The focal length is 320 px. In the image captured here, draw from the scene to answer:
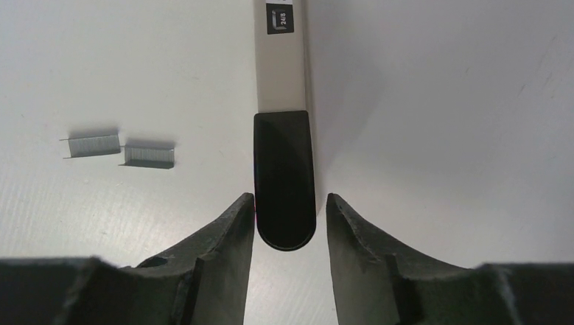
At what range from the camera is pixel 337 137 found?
201mm

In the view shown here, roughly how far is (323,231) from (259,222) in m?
0.08

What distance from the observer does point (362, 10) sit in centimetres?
19.0

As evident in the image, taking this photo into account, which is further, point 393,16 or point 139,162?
point 139,162

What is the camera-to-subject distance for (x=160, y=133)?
0.688ft

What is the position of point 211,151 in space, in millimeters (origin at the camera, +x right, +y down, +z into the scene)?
(-49, -7, 209)

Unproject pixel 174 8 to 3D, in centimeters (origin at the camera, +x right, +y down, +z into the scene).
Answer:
(-7.0, -9.6, 19.8)

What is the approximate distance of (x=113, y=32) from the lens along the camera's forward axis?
0.20 meters

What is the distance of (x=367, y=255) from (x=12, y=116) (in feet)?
0.83

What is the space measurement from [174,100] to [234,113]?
0.04 m

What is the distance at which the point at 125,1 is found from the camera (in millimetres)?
200

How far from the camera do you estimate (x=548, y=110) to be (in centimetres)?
18.9

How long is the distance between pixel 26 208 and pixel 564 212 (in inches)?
14.23

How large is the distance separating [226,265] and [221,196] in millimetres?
133

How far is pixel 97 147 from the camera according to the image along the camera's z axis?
0.702 feet

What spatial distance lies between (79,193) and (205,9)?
15.0cm

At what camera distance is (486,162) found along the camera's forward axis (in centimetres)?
19.6

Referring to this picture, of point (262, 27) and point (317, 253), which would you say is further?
point (317, 253)

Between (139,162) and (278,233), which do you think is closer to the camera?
(278,233)

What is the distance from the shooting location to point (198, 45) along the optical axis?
0.657 ft

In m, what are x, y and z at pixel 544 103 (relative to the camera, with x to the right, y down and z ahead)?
(0.158, -0.036, 0.189)
